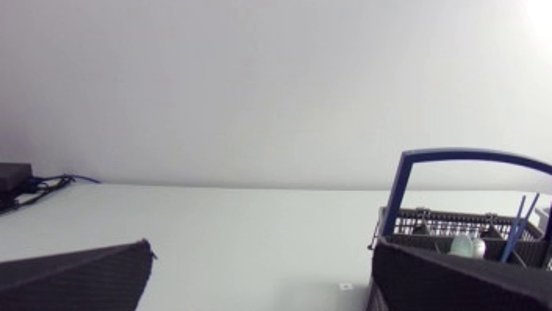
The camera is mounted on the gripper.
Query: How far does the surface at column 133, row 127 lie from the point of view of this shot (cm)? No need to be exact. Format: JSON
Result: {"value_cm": 76}
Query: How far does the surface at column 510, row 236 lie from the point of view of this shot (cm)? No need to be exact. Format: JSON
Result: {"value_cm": 33}
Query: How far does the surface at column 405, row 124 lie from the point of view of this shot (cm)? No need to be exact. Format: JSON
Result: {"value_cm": 80}
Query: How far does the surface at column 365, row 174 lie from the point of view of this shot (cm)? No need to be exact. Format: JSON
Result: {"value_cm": 83}
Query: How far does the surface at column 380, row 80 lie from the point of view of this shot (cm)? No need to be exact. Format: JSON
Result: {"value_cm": 77}
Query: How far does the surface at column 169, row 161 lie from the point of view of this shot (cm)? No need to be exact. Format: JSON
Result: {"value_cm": 79}
